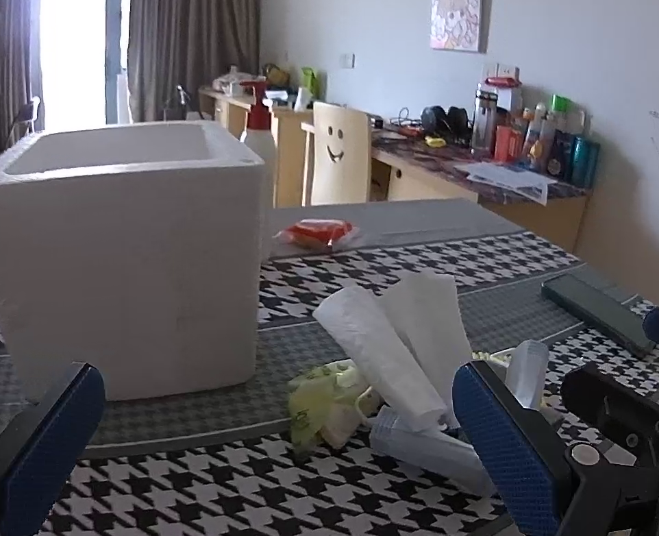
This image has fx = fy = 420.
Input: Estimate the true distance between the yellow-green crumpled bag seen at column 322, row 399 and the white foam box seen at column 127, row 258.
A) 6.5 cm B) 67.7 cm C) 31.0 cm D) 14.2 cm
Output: D)
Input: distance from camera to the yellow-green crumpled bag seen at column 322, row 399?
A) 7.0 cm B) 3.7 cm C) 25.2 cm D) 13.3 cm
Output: C)
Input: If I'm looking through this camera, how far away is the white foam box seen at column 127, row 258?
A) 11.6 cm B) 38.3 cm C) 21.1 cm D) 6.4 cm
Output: C)
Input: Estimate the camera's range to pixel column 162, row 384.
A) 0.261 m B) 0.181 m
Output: A)
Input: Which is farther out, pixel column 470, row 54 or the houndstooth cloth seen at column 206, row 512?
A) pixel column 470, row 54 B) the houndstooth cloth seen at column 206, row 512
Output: A)
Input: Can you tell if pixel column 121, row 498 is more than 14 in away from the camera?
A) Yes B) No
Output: B)
